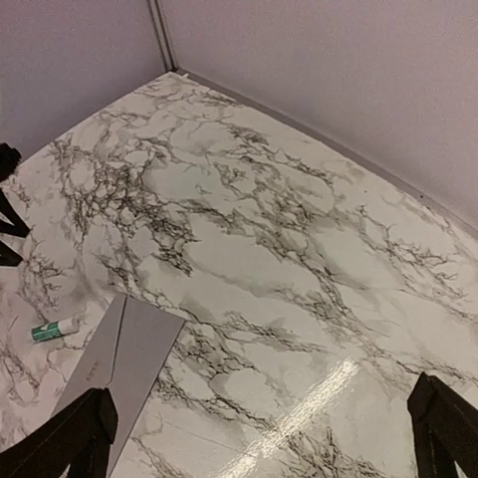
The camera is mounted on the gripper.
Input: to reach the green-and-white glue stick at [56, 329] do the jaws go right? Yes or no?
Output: no
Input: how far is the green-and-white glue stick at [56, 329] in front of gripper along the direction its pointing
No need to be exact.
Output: 0.25 m ahead.
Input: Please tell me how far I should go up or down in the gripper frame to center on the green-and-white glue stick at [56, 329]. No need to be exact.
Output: You'd move 0.21 m down.
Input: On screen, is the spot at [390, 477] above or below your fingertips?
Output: In the picture, the spot at [390, 477] is below the fingertips.
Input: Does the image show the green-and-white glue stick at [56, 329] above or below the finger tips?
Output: In the image, the green-and-white glue stick at [56, 329] is above the finger tips.
